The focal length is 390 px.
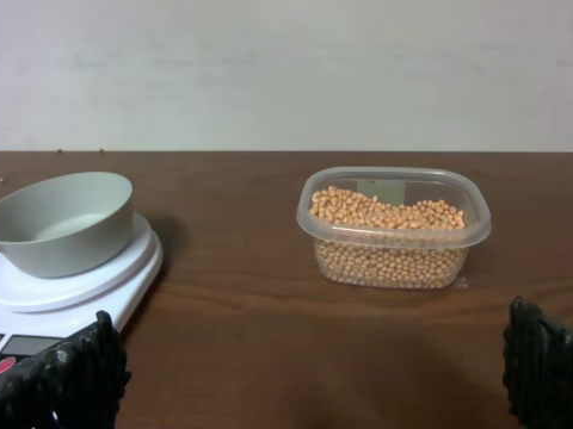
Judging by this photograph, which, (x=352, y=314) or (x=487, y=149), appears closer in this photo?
(x=352, y=314)

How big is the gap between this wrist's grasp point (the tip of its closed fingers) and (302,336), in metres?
0.222

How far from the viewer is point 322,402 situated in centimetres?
25.9

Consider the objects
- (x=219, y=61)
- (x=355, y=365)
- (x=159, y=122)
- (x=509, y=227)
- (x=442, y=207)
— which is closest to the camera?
(x=355, y=365)

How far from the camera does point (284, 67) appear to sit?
1.845 ft

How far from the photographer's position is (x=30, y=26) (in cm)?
57.9

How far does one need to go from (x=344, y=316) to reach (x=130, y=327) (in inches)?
7.02

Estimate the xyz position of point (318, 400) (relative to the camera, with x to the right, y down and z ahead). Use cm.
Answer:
(2.2, 12.5, 25.9)

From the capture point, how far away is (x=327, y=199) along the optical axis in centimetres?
36.2

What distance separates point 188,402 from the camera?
266 millimetres

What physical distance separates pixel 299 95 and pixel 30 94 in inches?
17.05

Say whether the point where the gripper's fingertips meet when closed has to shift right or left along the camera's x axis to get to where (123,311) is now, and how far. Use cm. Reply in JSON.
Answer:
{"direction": "left", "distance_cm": 13.4}

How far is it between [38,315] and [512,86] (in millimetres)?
626

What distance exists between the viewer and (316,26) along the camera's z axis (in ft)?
1.738

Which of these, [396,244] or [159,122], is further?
[159,122]

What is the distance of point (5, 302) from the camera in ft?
1.032

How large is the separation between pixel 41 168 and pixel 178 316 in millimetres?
443

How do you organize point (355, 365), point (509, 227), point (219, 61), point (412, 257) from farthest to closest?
point (219, 61) → point (509, 227) → point (412, 257) → point (355, 365)

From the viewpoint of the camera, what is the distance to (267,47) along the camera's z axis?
1.809ft

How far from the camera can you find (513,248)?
14.96 inches

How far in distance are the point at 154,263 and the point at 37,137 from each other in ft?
1.531

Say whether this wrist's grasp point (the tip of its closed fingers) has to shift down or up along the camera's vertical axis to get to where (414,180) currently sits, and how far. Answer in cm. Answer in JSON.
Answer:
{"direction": "up", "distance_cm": 6.8}

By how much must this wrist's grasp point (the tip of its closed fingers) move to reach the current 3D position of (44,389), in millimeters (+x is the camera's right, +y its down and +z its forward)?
(-49, -2, -21)

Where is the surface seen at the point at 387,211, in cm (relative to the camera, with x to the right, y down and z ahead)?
(9.8, -0.3, 36.9)

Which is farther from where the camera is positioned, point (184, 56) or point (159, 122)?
point (159, 122)

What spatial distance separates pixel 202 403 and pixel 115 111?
1.695 feet

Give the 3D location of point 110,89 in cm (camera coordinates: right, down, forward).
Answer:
(-27.3, -19.4, 61.2)
